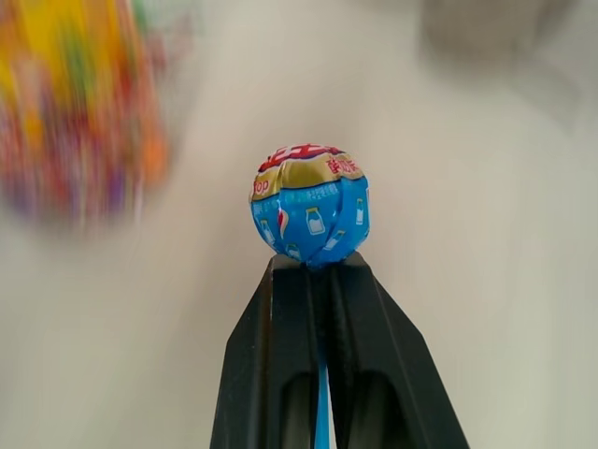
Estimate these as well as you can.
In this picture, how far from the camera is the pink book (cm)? This image doesn't seem to have a pink book in it.
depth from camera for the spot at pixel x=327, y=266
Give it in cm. 8.1cm
